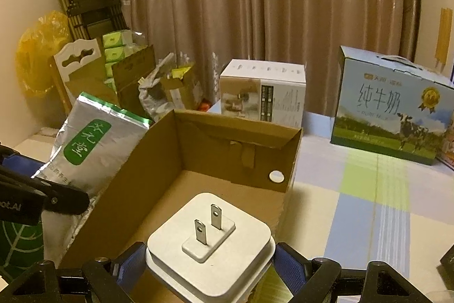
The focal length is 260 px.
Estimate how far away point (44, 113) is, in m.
1.327
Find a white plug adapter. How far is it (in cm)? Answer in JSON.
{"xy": [212, 250], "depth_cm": 11.9}
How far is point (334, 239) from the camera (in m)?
0.353
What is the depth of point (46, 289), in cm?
6.3
